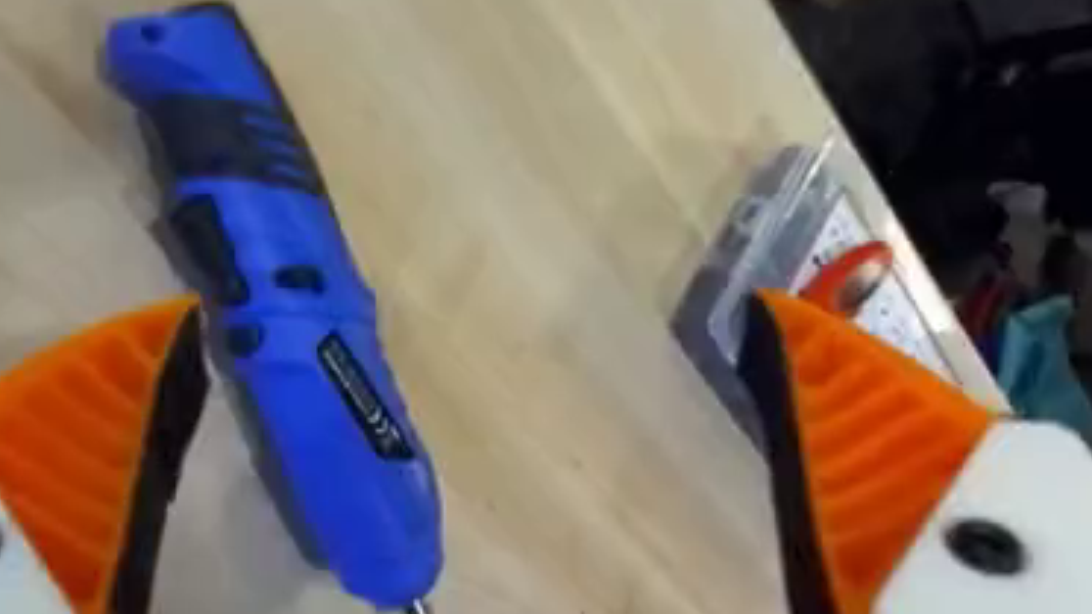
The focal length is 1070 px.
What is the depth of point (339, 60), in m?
0.386
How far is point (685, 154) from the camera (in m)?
0.502
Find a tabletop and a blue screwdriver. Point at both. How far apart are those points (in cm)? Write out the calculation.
Tabletop: pixel (506, 74), depth ≈ 43.5 cm
Blue screwdriver: pixel (277, 359), depth ≈ 32.4 cm
Offset in the image plane ≈ 12.7 cm
Depth offset = 43.5 - 32.4 = 11.1 cm
Straight-line distance = √(offset in the image plane² + depth offset²) = √(12.7² + 11.1²) = 16.9 cm
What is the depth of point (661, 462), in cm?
47.9
